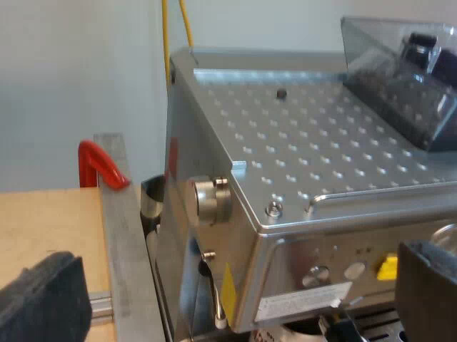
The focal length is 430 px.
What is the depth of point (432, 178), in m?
0.303
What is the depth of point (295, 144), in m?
0.318
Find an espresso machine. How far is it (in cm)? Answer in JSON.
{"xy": [297, 189], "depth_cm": 27.3}
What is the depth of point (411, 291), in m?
0.113
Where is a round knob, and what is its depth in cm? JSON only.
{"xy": [208, 204], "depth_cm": 30.1}
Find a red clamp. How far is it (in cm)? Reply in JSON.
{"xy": [94, 159], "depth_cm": 68.0}
